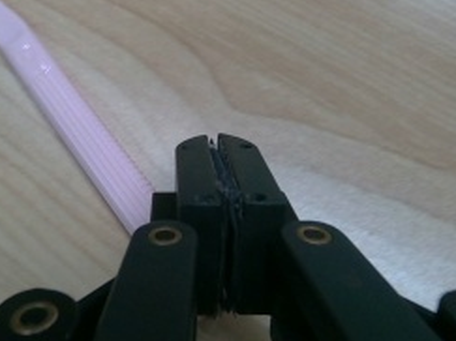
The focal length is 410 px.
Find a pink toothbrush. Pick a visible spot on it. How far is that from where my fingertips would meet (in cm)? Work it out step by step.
Where the fingertips would meet: at (209, 169), depth ≈ 11.2 cm
Pink toothbrush: at (51, 98), depth ≈ 13.4 cm
Ahead = object depth − fingertip depth = 13.4 − 11.2 = 2.2 cm
Right of the fingertips ≈ -5.0 cm
Down from the fingertips ≈ -2.2 cm
Straight-line distance = √(ahead² + right² + down²) = √(2.2² + (-5.0)² + (-2.2)²) = 5.9 cm
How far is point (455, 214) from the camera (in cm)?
10.9
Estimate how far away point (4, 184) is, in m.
0.124
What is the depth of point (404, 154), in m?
0.116
